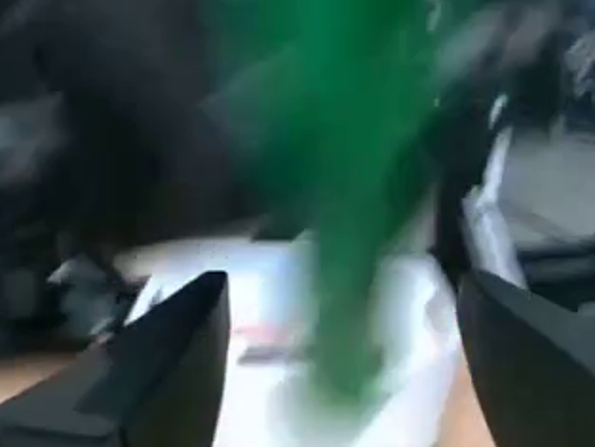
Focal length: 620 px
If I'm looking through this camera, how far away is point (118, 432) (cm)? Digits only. 5.9
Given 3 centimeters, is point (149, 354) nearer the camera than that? no
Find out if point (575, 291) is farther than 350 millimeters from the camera yes
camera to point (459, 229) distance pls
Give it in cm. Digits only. 53.9
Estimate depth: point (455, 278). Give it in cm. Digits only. 54.8
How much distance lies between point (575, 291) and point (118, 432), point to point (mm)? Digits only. 620
